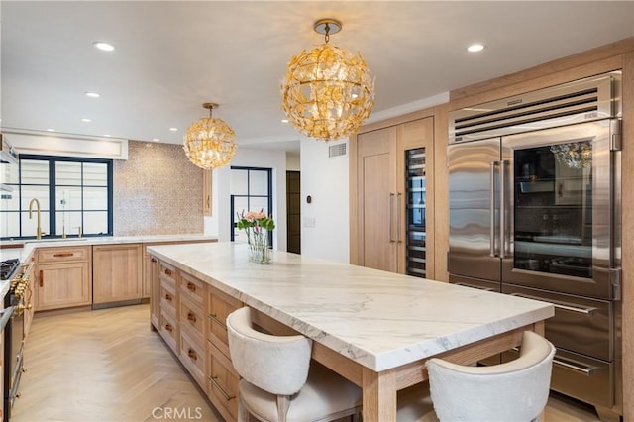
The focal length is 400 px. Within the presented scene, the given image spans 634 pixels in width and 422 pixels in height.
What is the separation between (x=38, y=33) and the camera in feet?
7.33

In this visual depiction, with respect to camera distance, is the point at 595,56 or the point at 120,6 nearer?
the point at 120,6

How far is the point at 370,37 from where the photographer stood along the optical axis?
2318 millimetres

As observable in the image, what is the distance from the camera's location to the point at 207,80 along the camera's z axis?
3.11 meters

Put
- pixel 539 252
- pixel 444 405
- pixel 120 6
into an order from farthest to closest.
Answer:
pixel 539 252 > pixel 120 6 > pixel 444 405

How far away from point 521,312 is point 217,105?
127 inches

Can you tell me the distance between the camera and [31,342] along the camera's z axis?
387 centimetres

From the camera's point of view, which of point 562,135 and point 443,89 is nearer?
point 562,135

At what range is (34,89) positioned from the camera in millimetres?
3268

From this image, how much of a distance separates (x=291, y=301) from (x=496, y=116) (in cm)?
231

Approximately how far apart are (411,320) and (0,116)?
4.68m

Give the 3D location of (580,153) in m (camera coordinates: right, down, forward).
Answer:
(1.73, -0.38, 2.60)

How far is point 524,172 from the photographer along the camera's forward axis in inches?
116

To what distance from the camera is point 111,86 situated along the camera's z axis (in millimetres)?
3211

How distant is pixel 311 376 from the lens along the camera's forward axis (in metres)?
1.71

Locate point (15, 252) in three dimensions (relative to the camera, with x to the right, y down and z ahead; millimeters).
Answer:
(-2923, 398, 3832)

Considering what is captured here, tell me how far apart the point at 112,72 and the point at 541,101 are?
122 inches

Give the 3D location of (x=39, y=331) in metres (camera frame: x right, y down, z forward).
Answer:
(-2.96, 1.28, 4.21)

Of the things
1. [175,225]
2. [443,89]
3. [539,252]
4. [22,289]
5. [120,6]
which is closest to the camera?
[120,6]

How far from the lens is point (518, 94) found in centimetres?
294

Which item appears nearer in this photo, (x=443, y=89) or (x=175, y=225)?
(x=443, y=89)

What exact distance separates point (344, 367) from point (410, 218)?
2764 mm

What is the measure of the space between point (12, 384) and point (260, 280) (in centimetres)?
165
